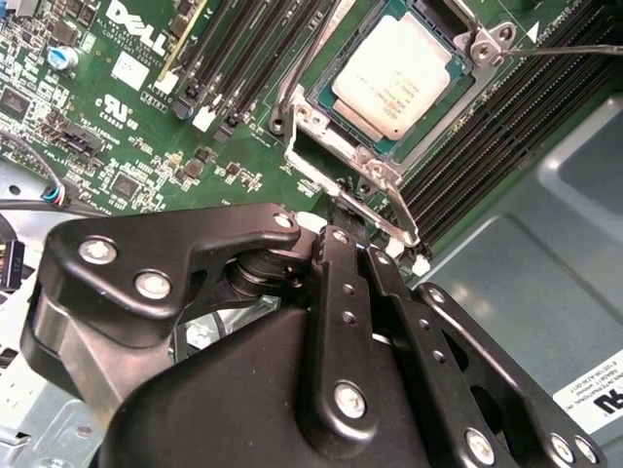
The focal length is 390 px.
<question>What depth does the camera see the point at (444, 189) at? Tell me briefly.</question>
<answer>Looks like 20.4 cm.</answer>
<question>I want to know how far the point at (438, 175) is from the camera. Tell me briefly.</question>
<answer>20.1 cm, roughly.</answer>
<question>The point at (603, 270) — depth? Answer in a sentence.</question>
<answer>I'd estimate 14.6 cm.</answer>
